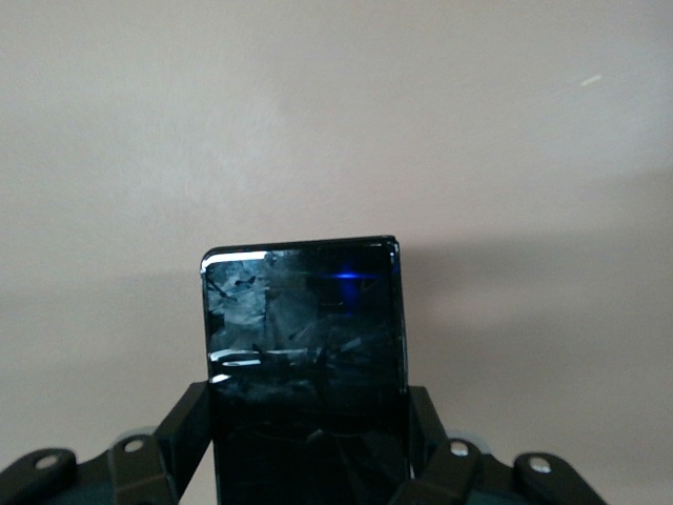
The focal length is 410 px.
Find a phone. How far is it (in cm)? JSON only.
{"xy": [307, 351], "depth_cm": 14.7}
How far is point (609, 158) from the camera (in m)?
0.257
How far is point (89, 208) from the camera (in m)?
0.262
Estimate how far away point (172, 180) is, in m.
0.259
